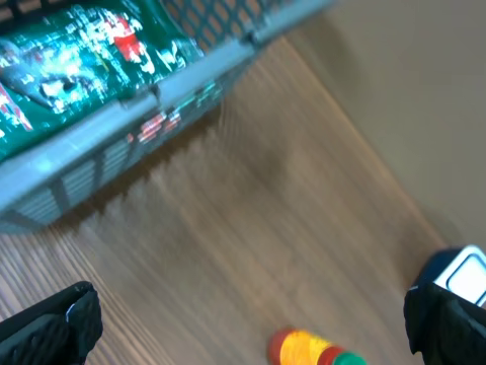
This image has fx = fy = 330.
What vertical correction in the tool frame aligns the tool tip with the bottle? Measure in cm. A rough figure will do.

down 28

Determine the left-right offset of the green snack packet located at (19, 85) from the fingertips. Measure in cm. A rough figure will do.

left 28

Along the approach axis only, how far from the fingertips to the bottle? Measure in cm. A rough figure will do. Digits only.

20

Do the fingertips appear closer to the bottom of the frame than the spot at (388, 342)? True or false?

false

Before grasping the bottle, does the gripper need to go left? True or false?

false

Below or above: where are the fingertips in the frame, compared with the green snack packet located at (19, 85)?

below

